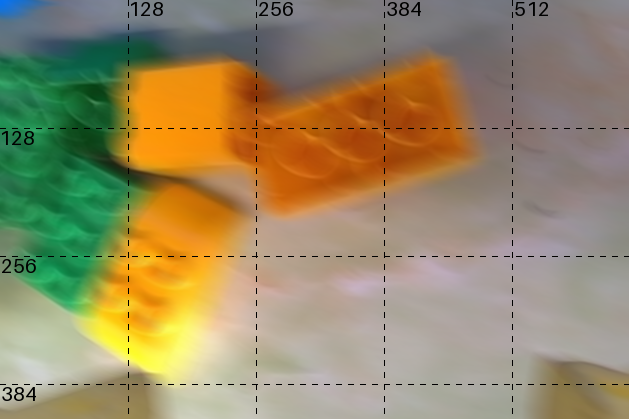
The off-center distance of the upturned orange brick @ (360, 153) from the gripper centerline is 0.005 metres to the right.
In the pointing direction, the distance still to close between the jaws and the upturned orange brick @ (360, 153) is 0.097 metres.
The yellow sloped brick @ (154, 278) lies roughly 0.115 metres from the fingertips.
